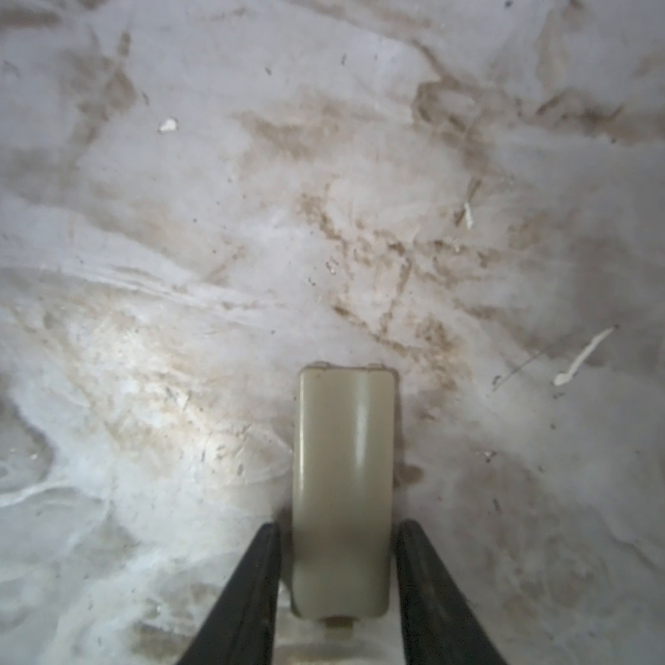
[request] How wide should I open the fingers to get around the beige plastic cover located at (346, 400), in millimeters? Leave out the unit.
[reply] 23
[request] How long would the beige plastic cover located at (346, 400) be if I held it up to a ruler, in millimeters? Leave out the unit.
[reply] 56
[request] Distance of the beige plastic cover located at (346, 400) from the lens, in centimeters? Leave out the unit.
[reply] 8.7
